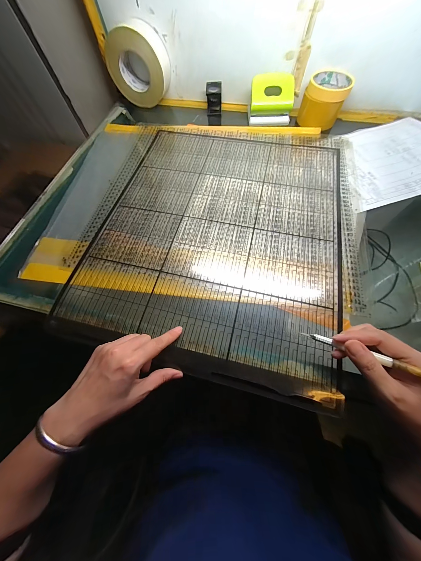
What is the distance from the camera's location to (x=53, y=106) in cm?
83.6

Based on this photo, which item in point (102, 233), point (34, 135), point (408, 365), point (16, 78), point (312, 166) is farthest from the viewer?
point (34, 135)

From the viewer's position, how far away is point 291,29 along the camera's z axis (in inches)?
16.13

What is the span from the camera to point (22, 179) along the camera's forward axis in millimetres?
745

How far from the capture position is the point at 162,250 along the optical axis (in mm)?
342

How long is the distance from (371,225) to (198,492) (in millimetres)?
1211

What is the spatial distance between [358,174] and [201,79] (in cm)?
46.3

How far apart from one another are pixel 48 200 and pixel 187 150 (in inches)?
12.80

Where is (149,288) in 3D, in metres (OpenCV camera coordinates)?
(-0.097, 0.012, 0.312)

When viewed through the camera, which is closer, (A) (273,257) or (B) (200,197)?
(A) (273,257)

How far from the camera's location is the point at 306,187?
0.395m

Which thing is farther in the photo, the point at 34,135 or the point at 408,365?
the point at 34,135

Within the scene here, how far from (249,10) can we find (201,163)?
31.4cm

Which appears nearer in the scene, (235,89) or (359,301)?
(359,301)

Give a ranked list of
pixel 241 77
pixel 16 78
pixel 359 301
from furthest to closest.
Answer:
1. pixel 16 78
2. pixel 241 77
3. pixel 359 301

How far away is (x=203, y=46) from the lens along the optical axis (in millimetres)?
460

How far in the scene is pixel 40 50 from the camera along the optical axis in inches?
23.83

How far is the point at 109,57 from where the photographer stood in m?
0.482

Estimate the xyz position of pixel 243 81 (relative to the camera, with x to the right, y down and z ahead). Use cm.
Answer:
(8.4, -50.5, 49.6)

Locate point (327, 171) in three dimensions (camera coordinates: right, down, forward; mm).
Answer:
(248, -231, 413)

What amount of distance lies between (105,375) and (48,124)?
1.198 meters

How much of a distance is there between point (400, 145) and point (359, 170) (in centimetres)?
14.6

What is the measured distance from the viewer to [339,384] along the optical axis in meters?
0.250
